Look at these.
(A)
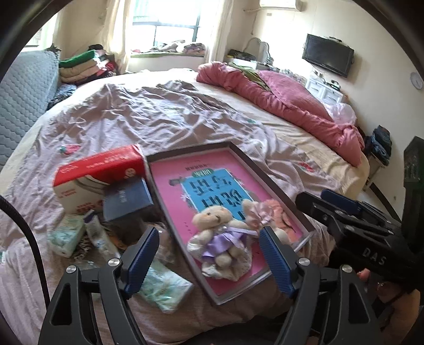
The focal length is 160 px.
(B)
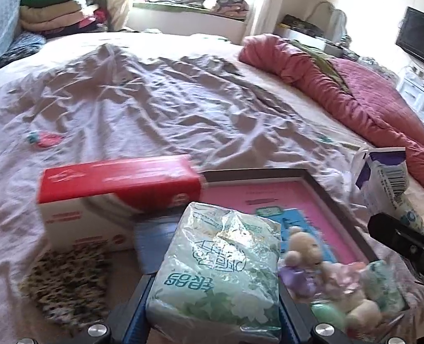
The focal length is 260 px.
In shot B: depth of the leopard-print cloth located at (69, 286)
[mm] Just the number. 206
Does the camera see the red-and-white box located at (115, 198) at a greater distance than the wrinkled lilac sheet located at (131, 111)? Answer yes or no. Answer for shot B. No
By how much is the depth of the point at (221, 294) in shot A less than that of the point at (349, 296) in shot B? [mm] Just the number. 49
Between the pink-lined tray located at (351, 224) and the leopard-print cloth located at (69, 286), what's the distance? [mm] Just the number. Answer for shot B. 390
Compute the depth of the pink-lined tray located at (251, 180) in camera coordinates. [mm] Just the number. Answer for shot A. 363
